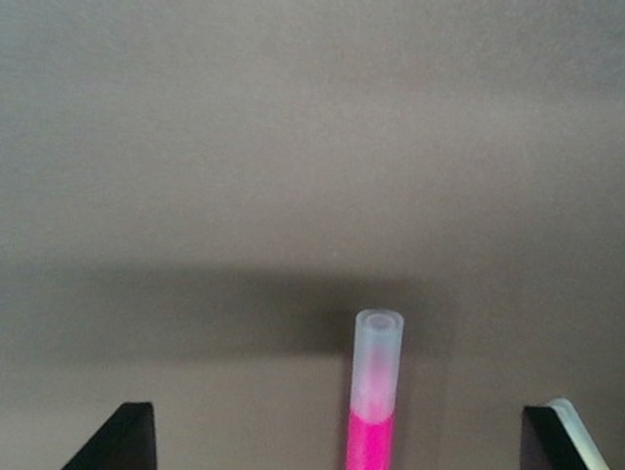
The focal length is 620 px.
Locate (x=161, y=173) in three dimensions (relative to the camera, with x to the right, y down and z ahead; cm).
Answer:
(-4.5, -1.9, 19.1)

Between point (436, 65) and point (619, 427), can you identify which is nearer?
point (436, 65)

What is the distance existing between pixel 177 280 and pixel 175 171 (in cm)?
3.7

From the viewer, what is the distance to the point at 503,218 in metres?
0.192

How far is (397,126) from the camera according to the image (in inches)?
7.15

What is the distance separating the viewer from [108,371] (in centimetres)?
22.0

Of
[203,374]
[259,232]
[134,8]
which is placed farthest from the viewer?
[203,374]

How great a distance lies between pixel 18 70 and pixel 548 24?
0.149m

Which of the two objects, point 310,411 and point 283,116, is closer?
point 283,116

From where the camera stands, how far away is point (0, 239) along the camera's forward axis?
20.2 cm

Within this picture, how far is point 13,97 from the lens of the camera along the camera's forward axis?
0.183 m

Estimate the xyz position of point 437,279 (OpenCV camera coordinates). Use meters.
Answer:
(0.041, 0.014, 0.202)

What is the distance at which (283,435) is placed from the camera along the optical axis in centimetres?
22.9

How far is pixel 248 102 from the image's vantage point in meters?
0.181

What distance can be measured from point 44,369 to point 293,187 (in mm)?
107

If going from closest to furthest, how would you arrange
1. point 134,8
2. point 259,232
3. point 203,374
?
point 134,8 → point 259,232 → point 203,374

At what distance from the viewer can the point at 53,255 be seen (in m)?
0.203

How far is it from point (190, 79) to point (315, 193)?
0.161 feet

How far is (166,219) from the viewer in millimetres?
197

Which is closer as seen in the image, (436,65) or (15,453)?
(436,65)

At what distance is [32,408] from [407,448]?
0.435ft

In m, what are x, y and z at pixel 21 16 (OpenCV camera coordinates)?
(-0.078, -0.059, 0.174)

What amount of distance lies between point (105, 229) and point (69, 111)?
0.037 m
